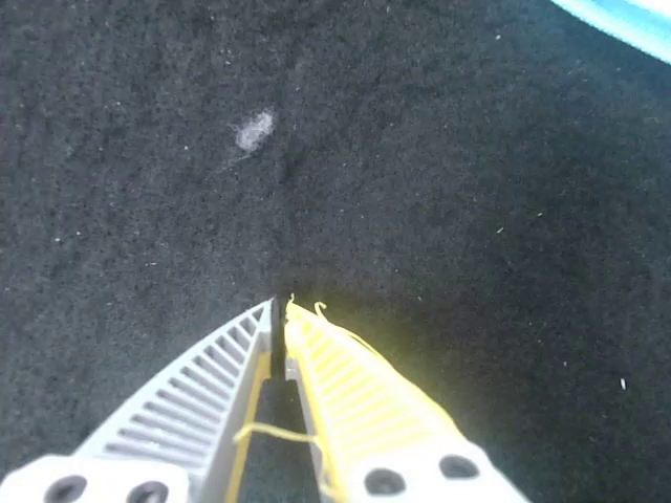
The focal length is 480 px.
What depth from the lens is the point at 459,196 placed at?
0.142 metres

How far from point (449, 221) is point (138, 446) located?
0.330ft

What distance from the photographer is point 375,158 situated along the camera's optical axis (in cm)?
14.1

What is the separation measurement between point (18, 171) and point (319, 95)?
0.287 feet

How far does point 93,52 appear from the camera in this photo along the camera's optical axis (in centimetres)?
13.9

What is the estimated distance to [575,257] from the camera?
5.58 inches

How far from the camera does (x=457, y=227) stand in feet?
0.462

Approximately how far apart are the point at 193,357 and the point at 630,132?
0.142 m

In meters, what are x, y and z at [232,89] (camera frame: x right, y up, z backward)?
(-0.027, 0.046, -0.140)

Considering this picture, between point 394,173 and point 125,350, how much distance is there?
0.298ft

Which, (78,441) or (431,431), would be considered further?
(78,441)

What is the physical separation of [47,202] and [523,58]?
14.6 cm

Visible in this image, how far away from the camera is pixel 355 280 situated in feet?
0.451

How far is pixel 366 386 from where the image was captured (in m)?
0.092

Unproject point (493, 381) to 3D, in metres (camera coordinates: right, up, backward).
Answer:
(0.048, -0.039, -0.137)

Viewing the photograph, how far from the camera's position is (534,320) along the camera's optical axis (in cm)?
13.9

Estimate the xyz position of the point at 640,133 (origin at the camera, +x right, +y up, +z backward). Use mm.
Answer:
(97, 34, -147)

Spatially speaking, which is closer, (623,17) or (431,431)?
(431,431)

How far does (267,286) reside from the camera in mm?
135

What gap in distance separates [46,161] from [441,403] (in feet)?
0.427
